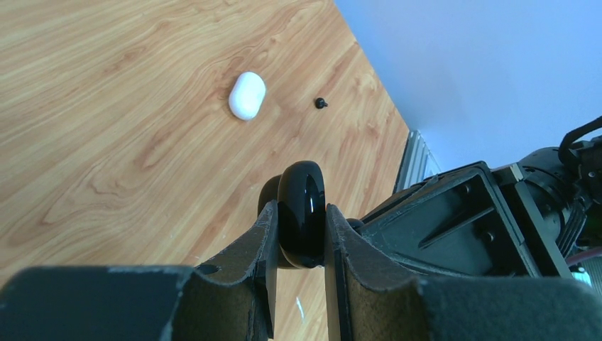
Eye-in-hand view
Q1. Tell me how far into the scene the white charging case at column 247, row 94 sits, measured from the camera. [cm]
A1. 36.7

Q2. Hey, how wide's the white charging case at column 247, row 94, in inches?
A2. 1.5

